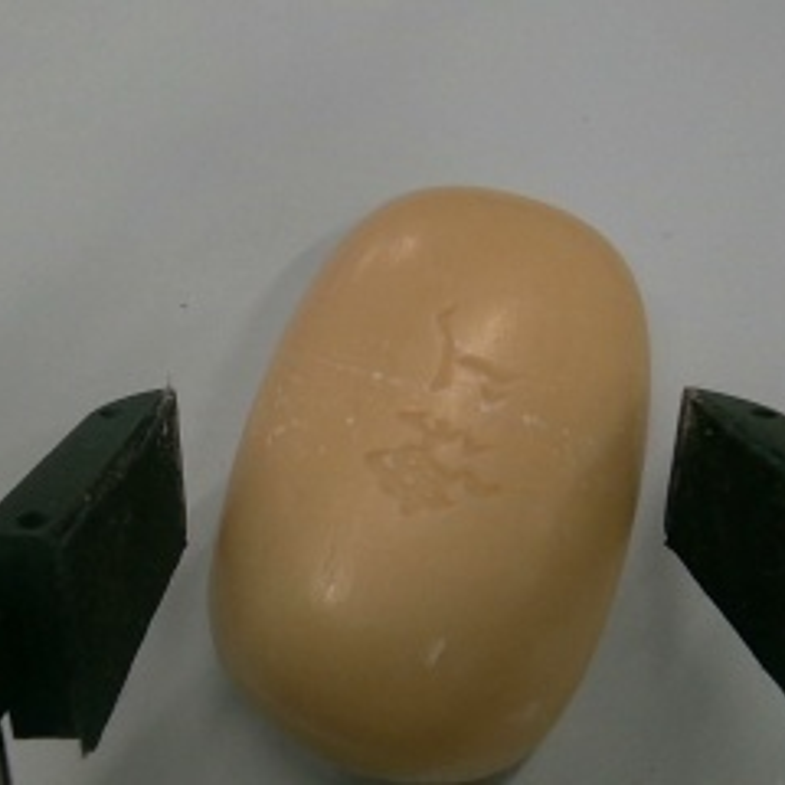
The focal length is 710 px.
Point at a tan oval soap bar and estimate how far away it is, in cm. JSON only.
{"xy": [433, 482], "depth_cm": 9.8}
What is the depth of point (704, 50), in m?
0.16
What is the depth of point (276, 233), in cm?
14.2
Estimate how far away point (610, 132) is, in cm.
14.9
